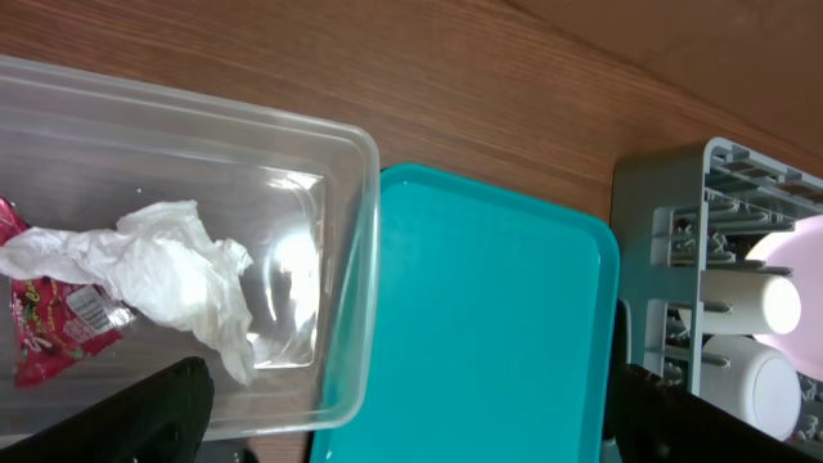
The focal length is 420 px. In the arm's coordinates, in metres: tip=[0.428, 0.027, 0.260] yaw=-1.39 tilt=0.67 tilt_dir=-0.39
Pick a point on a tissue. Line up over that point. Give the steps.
Tissue: at (170, 270)
Where the gripper would land: (281, 301)
Offset right in the image ≈ -0.075 m
Offset up in the image ≈ 0.024 m
Image right, in the arm's axes = (cos(yaw), sin(yaw)) = (cos(-1.39), sin(-1.39)) = (0.180, -0.984)
Image up, in the arm's axes = (-sin(yaw), cos(yaw)) = (0.984, 0.180)
Move = offset right × image right + offset up × image up = -0.075 × (0.180, -0.984) + 0.024 × (0.984, 0.180) = (0.010, 0.078) m
Goal = tip + move = (0.428, 0.027) + (0.010, 0.078) = (0.438, 0.105) m
Distance to move = √(0.010² + 0.078²) = 0.079 m
Lined up before the move (within 0.02 m)? 0.079 ≥ 0.02, so no
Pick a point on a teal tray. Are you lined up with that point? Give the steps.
Teal tray: at (502, 263)
Where the gripper would land: (281, 301)
Offset right in the image ≈ 0.211 m
Offset up in the image ≈ 0.036 m
Image right, in the arm's axes = (cos(yaw), sin(yaw)) = (cos(-1.39), sin(-1.39)) = (0.180, -0.984)
Image up, in the arm's axes = (-sin(yaw), cos(yaw)) = (0.984, 0.180)
Move = offset right × image right + offset up × image up = 0.211 × (0.180, -0.984) + 0.036 × (0.984, 0.180) = (0.073, -0.201) m
Goal = tip + move = (0.428, 0.027) + (0.073, -0.201) = (0.501, -0.174) m
Distance to move = √(0.073² + (-0.201)²) = 0.214 m
Lined up (within 0.02 m)? 0.214 ≥ 0.02, so no
